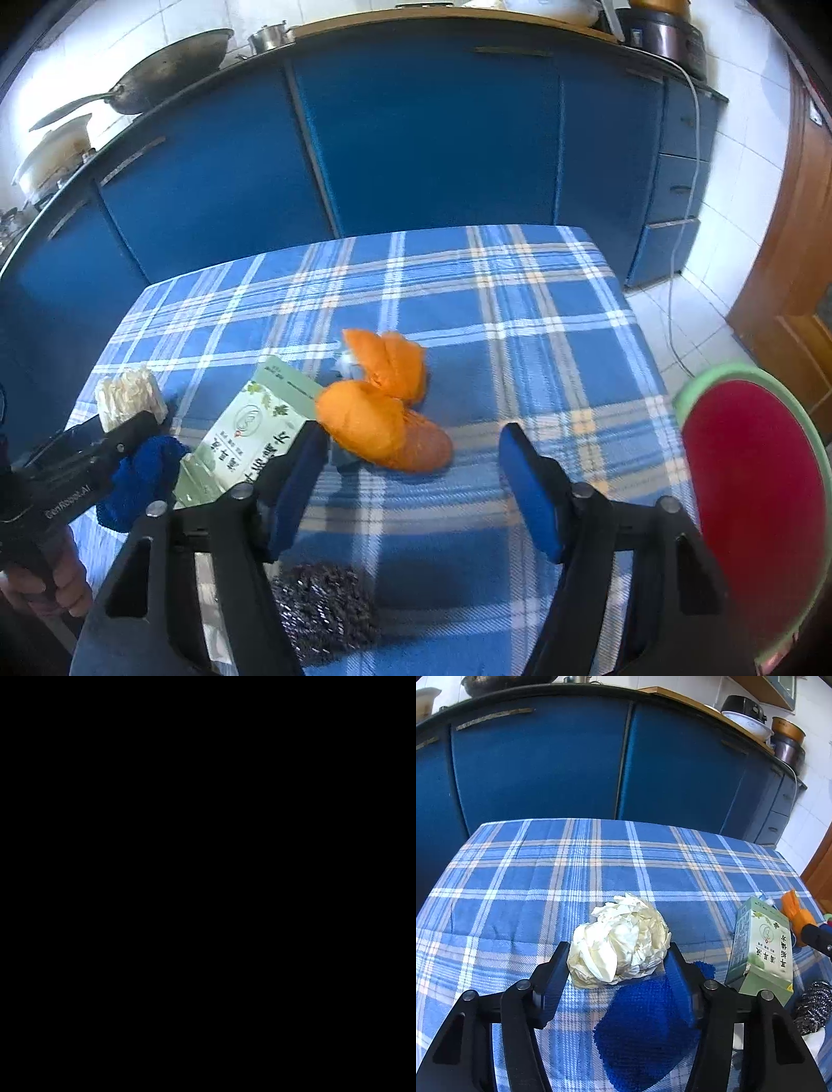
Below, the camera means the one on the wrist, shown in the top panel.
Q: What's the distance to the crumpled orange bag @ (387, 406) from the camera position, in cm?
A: Approximately 12.3 centimetres.
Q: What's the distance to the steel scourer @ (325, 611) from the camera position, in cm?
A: Approximately 7.4 centimetres.
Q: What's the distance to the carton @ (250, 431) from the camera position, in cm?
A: Approximately 13.7 centimetres.
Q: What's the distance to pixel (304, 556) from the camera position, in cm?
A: Approximately 11.8 centimetres.
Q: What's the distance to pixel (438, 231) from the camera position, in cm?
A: Approximately 27.3 centimetres.
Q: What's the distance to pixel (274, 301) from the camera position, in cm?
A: Approximately 24.7 centimetres.
